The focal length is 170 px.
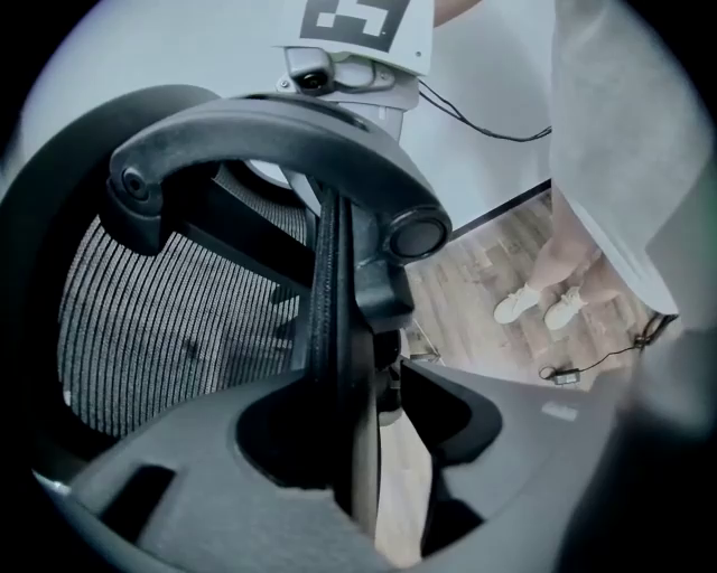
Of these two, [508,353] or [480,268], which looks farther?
[480,268]

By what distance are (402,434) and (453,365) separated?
0.552 m

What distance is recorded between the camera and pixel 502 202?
85.6 cm

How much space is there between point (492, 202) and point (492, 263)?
0.412 m

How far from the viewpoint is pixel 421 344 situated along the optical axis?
0.983 m

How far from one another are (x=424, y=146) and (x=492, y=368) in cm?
117.3

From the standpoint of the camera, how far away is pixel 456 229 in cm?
102.7

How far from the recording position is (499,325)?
746 millimetres

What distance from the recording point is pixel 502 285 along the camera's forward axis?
79.5cm

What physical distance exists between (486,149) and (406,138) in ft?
1.537

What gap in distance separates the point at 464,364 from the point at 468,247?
28.43 inches

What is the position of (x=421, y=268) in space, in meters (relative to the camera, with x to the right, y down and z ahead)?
(0.433, -0.116, 1.163)

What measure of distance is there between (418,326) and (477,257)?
1.894 ft

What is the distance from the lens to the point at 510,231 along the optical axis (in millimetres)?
842

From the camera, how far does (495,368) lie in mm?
682

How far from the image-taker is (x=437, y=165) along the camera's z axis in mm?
725

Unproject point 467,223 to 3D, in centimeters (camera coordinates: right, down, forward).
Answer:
(71.5, -41.0, 98.9)

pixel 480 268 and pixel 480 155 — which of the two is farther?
pixel 480 268

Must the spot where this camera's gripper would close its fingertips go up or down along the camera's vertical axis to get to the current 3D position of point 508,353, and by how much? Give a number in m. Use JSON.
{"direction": "down", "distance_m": 0.301}

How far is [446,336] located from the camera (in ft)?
2.982

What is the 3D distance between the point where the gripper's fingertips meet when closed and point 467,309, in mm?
990

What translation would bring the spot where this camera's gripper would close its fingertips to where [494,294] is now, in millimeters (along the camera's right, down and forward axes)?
(746, 7, 700)

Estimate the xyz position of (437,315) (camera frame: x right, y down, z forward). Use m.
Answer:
(0.473, 0.192, 0.987)
